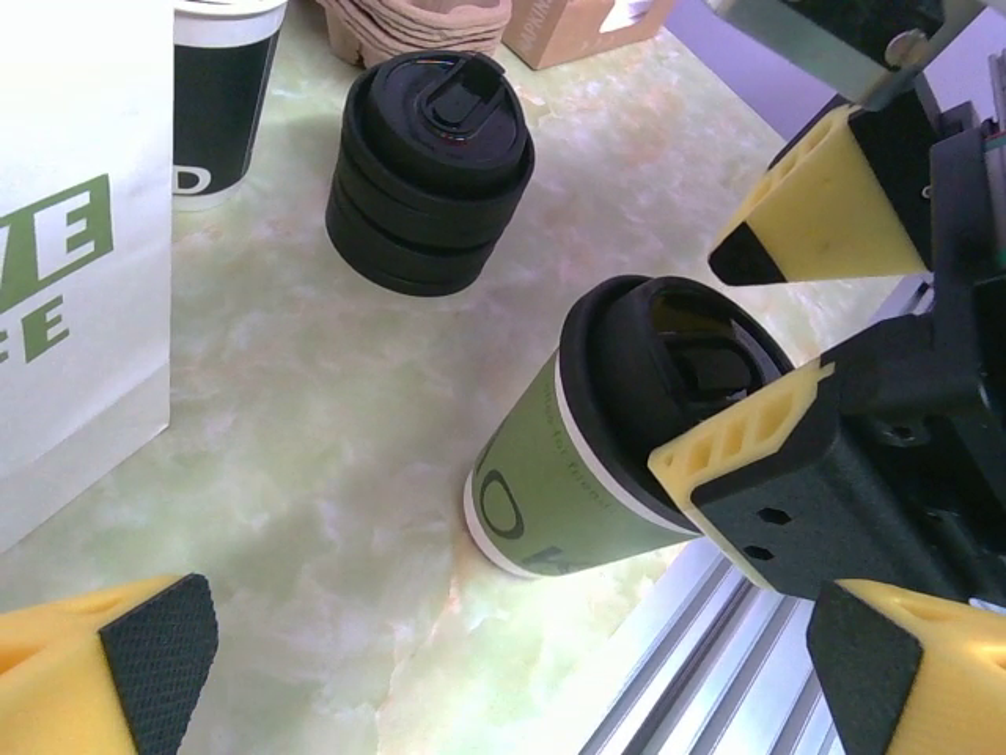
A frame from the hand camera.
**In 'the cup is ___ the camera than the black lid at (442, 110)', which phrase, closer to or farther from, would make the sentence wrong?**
farther from

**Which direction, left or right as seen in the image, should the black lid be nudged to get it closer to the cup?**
right

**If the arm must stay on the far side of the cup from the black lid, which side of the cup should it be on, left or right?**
right

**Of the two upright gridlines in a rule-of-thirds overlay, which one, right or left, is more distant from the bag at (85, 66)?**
right

